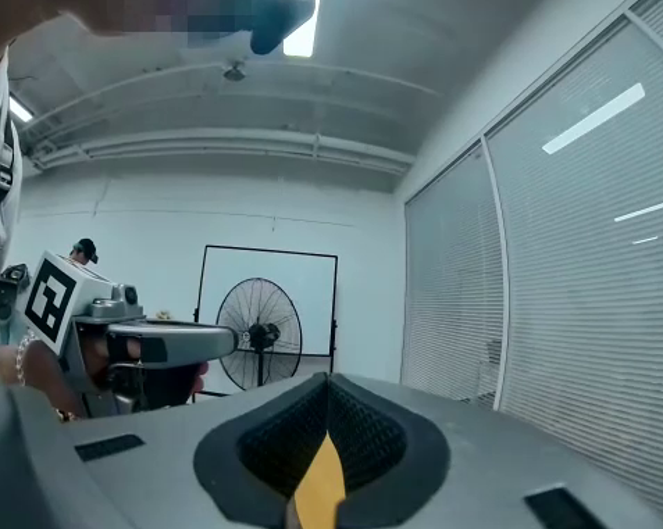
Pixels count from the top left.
* **camera-to-point (266, 95) distance:** 2.04 m
* **point (278, 267) depth estimate:** 2.02 m
* **distance between point (268, 131) and point (278, 267):** 1.53 m
